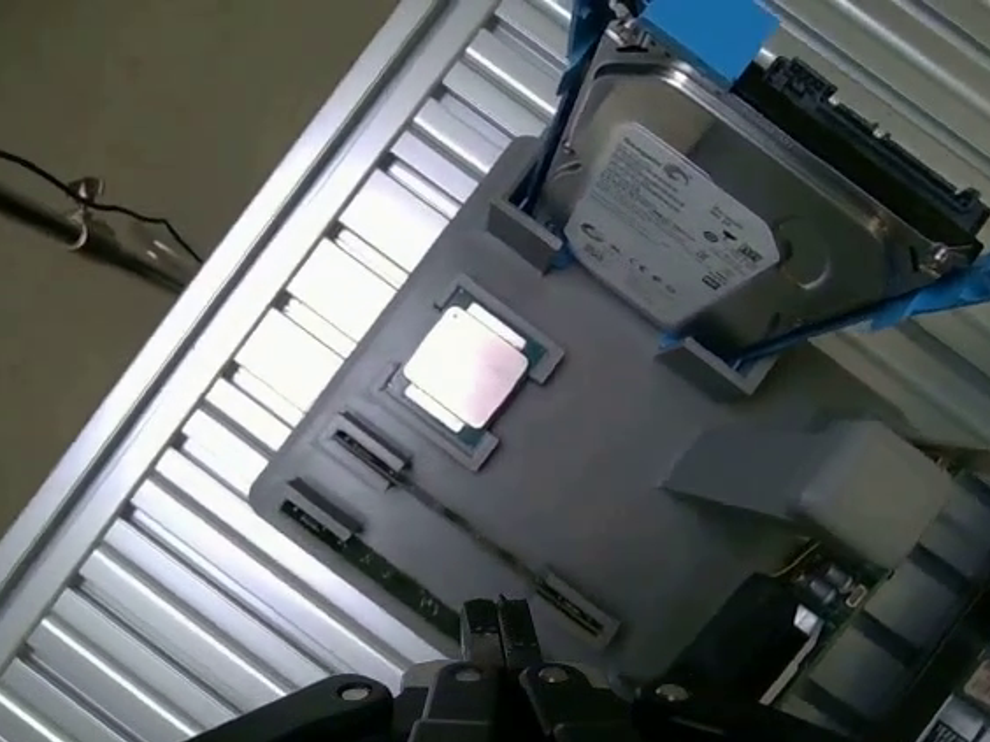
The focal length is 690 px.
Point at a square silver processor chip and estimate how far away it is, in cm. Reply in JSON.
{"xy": [469, 367], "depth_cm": 29.0}
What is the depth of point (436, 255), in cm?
30.5
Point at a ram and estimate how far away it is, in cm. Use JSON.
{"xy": [381, 565], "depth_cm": 29.4}
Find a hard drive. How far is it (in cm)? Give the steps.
Location: (724, 211)
Opposite edges: (587, 87), (872, 301)
Span in the image = √((872 - 587)² + (301 - 87)²) = 356 px
Real span ≈ 9.5 cm
Distance = focal length · real span / span in the image = 690 · 9.5 / 356 = 18.4 cm
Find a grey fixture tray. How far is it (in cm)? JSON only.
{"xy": [618, 441], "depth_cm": 30.1}
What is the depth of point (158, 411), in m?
0.313
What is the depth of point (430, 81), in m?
0.313
